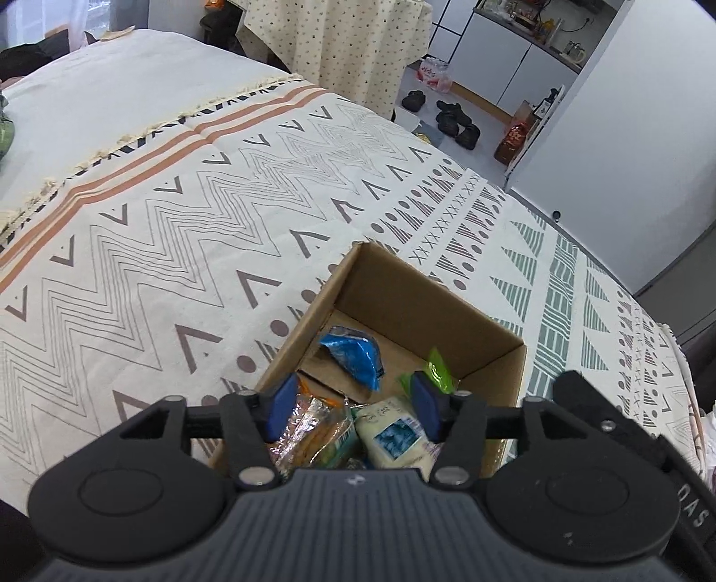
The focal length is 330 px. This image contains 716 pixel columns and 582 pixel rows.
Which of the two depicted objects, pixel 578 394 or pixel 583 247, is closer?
pixel 578 394

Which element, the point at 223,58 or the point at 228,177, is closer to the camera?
the point at 228,177

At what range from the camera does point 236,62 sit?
57.7 centimetres

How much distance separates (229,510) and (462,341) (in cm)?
23.1

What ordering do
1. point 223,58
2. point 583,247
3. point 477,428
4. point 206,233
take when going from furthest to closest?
point 583,247, point 223,58, point 206,233, point 477,428

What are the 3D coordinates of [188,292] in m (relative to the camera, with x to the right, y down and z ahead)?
(-0.150, -0.004, 0.273)

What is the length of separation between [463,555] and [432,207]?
18.57 inches

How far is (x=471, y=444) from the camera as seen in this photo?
6.9 centimetres

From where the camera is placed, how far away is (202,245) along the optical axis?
0.31 metres

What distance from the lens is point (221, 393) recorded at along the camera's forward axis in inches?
9.33

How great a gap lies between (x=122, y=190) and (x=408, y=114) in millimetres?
1635

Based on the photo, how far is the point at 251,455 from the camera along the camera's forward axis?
0.216 feet

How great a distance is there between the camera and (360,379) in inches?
10.16

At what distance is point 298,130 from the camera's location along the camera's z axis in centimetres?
48.4

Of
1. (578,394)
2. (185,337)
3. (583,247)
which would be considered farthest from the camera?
(583,247)

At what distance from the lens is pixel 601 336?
0.42 metres

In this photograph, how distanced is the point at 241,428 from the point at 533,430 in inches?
2.97

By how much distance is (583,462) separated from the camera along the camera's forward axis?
5.4 centimetres

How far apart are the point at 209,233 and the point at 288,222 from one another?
87 mm

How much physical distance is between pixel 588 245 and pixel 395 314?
5.034ft

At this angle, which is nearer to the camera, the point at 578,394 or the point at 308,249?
the point at 578,394

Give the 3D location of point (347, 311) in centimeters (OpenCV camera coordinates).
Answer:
(-0.6, 1.3, 29.3)

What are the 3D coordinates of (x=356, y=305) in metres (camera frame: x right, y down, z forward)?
(0.001, 0.007, 0.281)
